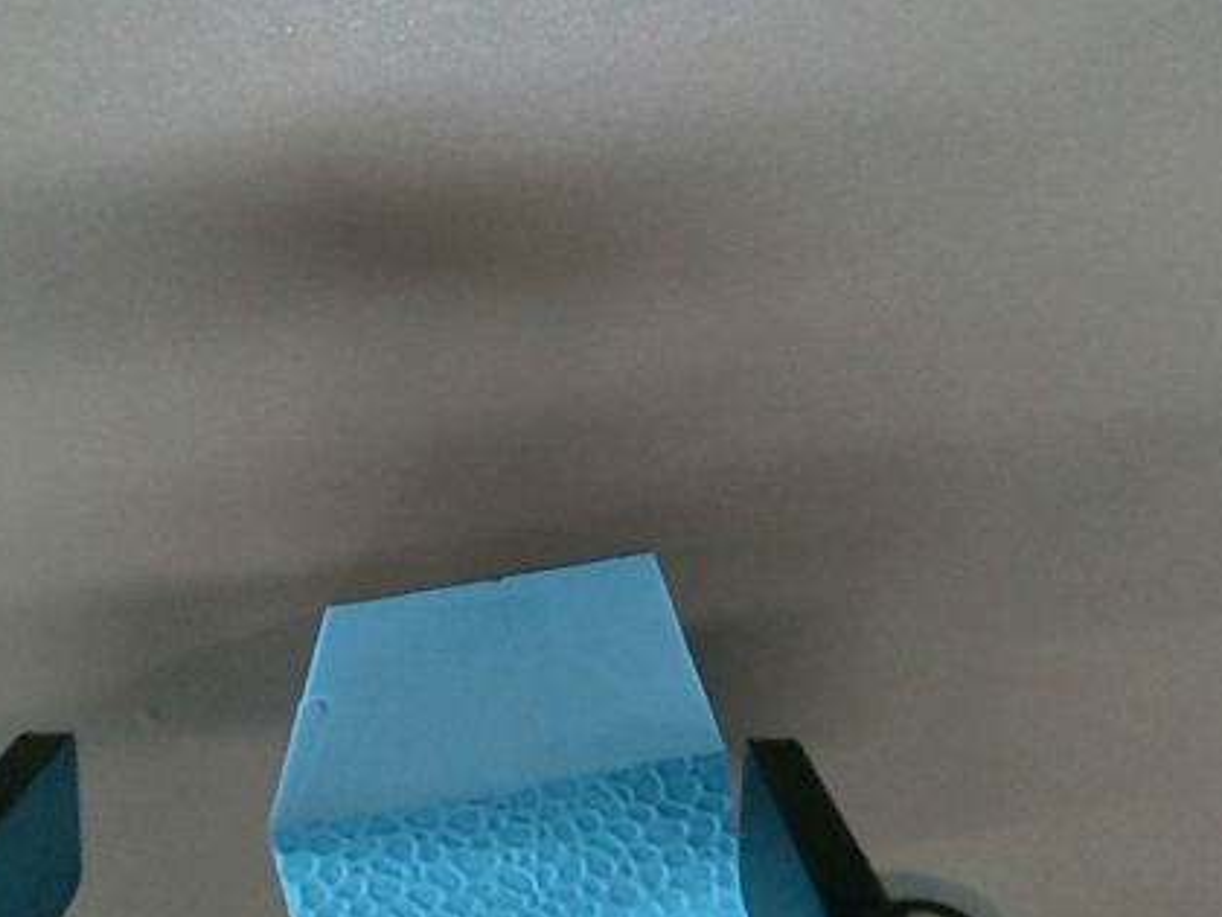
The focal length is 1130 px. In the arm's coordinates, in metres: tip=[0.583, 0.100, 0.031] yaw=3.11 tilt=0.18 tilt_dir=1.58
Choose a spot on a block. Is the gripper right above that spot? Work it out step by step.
Block: pixel (504, 790)
Spot straight below the gripper: (412, 762)
Error right in the image ≈ 0.013 m
Error up in the image ≈ 0.010 m (measured parallel to the ground, though from here the point appears below the landing spot)
Image right, in the arm's axes = (cos(yaw), sin(yaw)) = (cos(3.11), sin(3.11)) = (-1.000, 0.032)
Image up, in the arm's axes = (-sin(yaw), cos(yaw)) = (-0.032, -1.000)
Move = error right × image right + error up × image up = 0.013 × (-1.000, 0.032) + 0.010 × (-0.032, -1.000) = (-0.013, -0.010) m
Goal = tip + move = (0.583, 0.100) + (-0.013, -0.010) = (0.570, 0.090) m
Length of the move = √((-0.013)² + (-0.010)²) = 0.016 m
Lined up (within 0.02 m)? 0.016 < 0.02, so yes
